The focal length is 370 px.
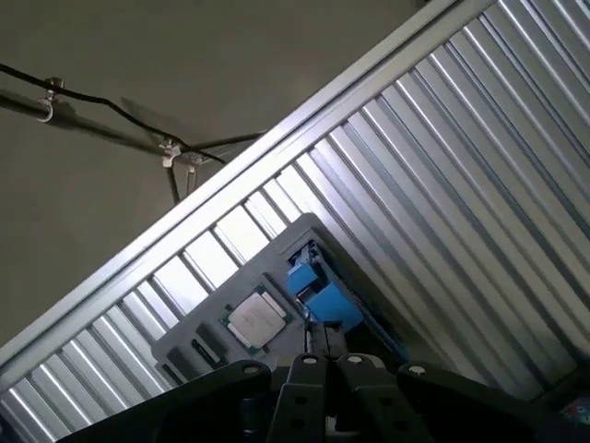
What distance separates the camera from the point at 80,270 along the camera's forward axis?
1.150 metres

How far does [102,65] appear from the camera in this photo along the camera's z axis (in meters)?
1.084

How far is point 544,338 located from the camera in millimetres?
347

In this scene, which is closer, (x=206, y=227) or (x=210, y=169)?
(x=206, y=227)

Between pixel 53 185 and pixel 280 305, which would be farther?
pixel 53 185

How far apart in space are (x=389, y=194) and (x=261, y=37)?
36.07 inches

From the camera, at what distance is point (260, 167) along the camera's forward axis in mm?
344

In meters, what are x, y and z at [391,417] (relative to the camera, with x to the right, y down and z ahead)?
(0.021, 0.042, 0.079)

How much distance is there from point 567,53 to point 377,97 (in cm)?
17.9

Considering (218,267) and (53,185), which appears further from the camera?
(53,185)

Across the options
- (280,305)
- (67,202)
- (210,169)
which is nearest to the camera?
(280,305)

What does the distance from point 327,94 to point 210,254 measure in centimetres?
18.6

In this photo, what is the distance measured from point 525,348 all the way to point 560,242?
107 mm

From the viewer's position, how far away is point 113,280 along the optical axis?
354mm

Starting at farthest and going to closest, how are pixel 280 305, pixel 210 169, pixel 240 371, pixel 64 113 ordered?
pixel 210 169 → pixel 64 113 → pixel 280 305 → pixel 240 371

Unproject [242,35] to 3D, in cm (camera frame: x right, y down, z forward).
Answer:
(-15.2, -56.4, 107.1)

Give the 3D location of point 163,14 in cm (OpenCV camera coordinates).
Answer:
(-38.9, -63.1, 107.5)

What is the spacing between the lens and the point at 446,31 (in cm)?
33.6

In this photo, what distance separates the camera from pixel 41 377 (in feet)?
1.178

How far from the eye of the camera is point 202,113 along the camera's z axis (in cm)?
107.9

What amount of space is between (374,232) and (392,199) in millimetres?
34

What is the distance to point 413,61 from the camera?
338mm

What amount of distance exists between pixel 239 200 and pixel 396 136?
16.0 cm
